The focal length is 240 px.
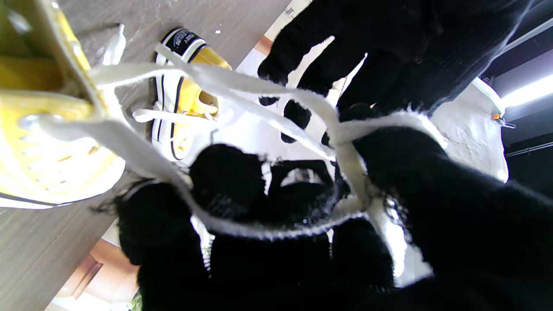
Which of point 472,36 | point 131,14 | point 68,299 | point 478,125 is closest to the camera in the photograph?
point 472,36

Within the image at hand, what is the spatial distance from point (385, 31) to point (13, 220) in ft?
0.98

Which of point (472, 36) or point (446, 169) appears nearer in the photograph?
point (446, 169)

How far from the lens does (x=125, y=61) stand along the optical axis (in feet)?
0.65

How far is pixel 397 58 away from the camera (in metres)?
0.12

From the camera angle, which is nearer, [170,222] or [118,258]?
[170,222]

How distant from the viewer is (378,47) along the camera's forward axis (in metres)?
0.13

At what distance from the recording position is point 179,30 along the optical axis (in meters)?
0.24

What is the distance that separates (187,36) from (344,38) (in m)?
0.17

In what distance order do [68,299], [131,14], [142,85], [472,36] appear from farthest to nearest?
[68,299]
[142,85]
[131,14]
[472,36]

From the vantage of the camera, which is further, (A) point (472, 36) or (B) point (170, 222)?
(A) point (472, 36)

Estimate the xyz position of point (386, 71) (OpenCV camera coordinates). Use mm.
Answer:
(59, -46, 124)

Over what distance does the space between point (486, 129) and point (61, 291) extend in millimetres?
1381

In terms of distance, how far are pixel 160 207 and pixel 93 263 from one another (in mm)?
468

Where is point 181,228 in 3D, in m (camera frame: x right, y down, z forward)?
(-0.028, 0.021, 0.070)

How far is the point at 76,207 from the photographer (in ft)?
0.90

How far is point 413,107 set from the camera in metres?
0.12

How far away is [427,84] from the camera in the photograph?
4.44 inches

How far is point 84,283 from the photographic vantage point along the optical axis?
15.49 inches

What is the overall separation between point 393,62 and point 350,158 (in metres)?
0.07

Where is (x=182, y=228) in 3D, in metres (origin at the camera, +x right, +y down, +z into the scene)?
(-0.028, 0.021, 0.070)

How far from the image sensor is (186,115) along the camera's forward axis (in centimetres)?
28.5

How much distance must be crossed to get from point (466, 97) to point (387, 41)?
1.08 m
